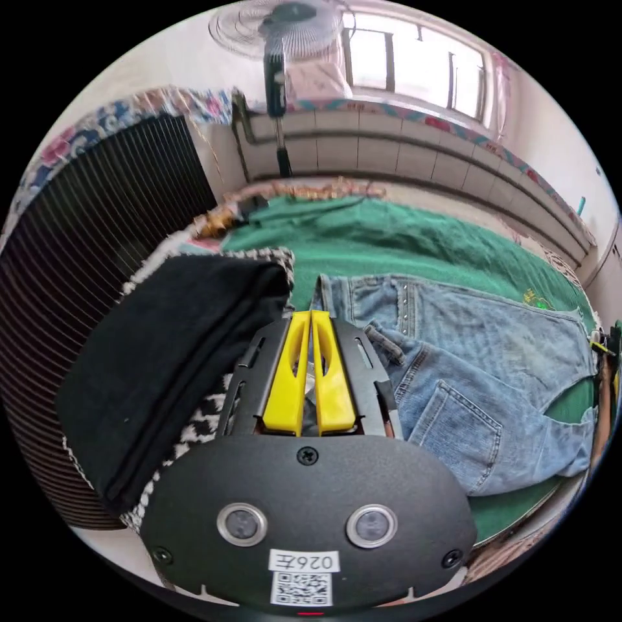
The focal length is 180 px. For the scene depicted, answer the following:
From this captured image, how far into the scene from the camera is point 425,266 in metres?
0.557

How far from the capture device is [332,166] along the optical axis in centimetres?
141.4

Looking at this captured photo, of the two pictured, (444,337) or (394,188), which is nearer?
(444,337)

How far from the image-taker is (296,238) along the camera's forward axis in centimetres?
65.9

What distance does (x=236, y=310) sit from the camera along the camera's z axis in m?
0.289

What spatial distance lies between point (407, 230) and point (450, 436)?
2.279 feet

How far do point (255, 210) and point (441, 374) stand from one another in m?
0.933

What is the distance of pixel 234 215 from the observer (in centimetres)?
70.1

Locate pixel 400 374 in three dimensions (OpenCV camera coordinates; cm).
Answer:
(17.8, 12.1, 33.7)

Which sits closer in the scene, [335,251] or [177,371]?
[177,371]

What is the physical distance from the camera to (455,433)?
25.7cm

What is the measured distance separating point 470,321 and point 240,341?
0.590 m

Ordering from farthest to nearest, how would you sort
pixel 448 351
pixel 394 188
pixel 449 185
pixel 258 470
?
pixel 449 185, pixel 394 188, pixel 448 351, pixel 258 470

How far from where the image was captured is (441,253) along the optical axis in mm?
592

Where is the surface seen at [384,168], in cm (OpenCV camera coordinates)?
(67.9, -141.5, 132.5)

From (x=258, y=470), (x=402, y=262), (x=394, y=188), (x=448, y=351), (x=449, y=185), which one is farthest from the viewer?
(x=449, y=185)

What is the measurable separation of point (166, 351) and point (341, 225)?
688mm

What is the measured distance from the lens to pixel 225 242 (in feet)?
2.199

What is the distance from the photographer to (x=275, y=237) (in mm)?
653

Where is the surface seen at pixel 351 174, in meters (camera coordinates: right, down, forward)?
(0.359, -1.344, 1.406)

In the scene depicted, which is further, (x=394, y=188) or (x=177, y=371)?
(x=394, y=188)

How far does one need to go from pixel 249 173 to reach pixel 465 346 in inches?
88.99

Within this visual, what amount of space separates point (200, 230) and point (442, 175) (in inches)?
83.56
